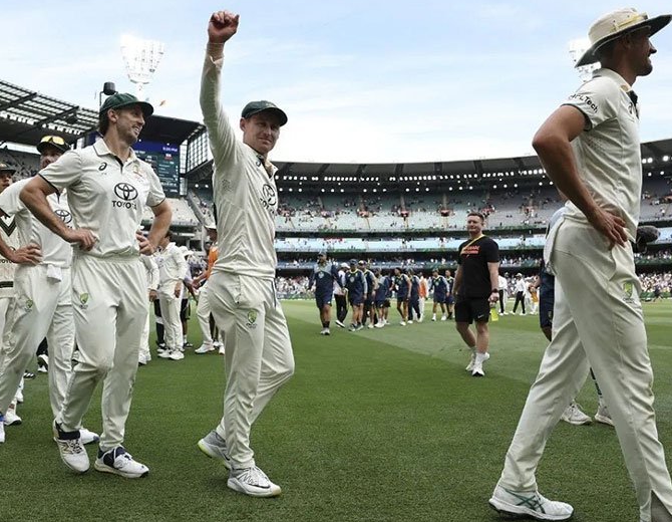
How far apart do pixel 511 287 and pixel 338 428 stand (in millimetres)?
53277

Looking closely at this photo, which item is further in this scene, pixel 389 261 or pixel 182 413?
pixel 389 261

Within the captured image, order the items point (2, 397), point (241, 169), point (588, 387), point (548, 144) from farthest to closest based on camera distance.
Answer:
point (588, 387), point (2, 397), point (241, 169), point (548, 144)

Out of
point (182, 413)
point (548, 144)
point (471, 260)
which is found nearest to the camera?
point (548, 144)

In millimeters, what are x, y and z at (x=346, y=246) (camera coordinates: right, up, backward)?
(1294, 1793, -74249)

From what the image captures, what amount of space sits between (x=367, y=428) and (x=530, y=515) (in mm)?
2227

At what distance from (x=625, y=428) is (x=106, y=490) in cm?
290

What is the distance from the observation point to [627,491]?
3.53 m

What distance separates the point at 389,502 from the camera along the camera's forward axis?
132 inches

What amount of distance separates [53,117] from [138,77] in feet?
51.4

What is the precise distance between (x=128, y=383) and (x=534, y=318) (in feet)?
69.6

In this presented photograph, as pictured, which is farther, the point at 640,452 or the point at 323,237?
the point at 323,237

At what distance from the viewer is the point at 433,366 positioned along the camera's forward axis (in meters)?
9.52

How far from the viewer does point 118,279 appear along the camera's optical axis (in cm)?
397

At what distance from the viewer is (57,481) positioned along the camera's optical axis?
12.3 feet

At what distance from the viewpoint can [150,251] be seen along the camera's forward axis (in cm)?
428

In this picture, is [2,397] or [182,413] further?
[182,413]

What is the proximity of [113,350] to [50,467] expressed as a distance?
3.11 feet

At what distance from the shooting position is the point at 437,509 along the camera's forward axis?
3.24 meters

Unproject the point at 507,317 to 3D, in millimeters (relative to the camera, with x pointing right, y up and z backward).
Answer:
(6786, -2249, -23968)

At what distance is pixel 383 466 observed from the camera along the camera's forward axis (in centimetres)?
405

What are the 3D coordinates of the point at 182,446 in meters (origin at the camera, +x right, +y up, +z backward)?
(-1.19, -1.43, -4.65)

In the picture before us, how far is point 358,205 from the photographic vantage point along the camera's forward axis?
79.6 m
